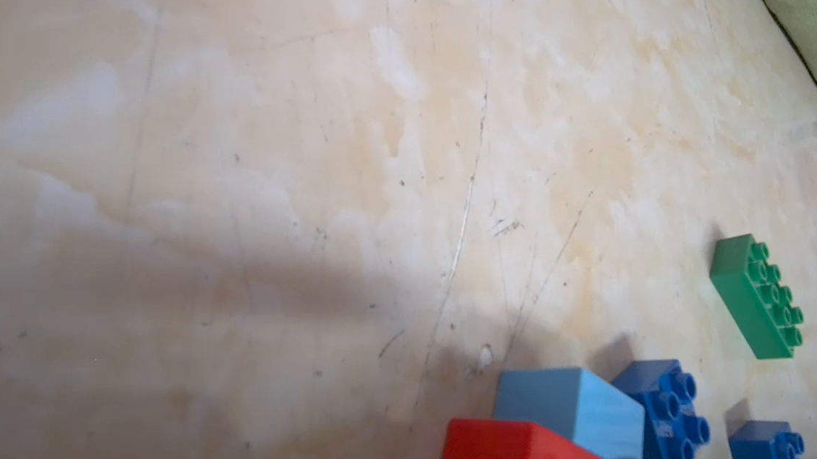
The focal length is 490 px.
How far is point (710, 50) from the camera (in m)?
0.37
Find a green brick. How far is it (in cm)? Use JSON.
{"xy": [745, 279], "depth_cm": 26.6}
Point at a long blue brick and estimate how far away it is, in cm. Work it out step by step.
Pixel: (565, 400)
Edge pixels: (500, 379), (643, 432)
Span in pixels = sqrt((643 - 500)**2 + (432 - 379)**2) = 153 px
True span ~ 4.5 cm
Distance from the camera = focal length * true span / span in pixels = 490 * 4.5 / 153 = 14.4 cm
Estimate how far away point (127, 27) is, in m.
0.11
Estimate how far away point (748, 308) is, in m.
0.28
